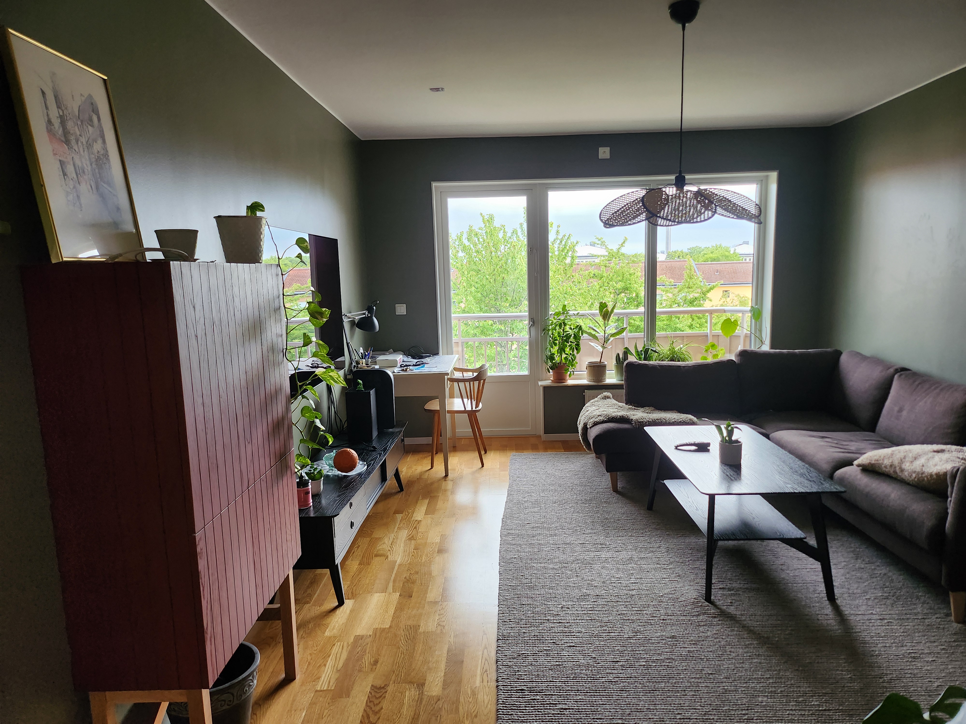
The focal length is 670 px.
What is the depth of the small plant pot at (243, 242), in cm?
216.8
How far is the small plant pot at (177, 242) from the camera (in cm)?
182.5
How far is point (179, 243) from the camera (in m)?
1.782
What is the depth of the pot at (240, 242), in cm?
216.8
